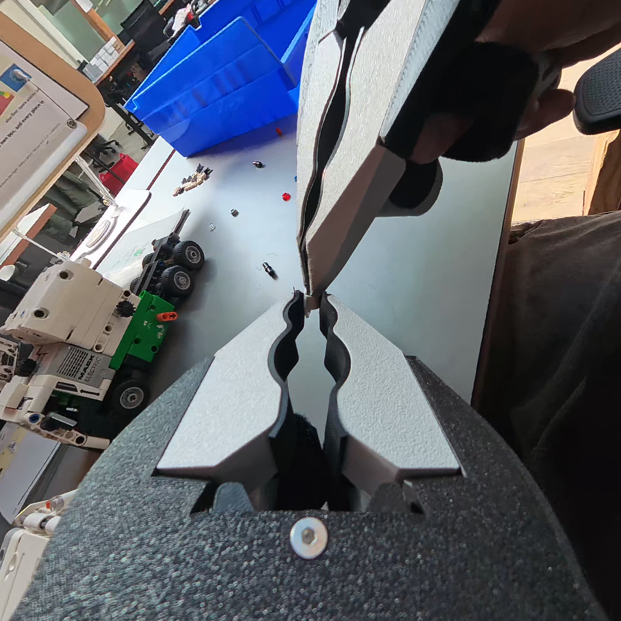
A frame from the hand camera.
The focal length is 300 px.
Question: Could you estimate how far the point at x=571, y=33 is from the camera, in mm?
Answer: Around 112 mm.

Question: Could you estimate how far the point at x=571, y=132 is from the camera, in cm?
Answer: I'd say 102.9 cm.

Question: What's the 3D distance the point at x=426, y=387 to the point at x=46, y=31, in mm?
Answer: My estimate is 7145 mm.

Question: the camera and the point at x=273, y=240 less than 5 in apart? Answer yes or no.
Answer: No.

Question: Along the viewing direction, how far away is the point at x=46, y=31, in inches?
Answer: About 182.7 in.

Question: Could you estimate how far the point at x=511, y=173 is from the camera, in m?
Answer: Somewhere near 0.181 m.

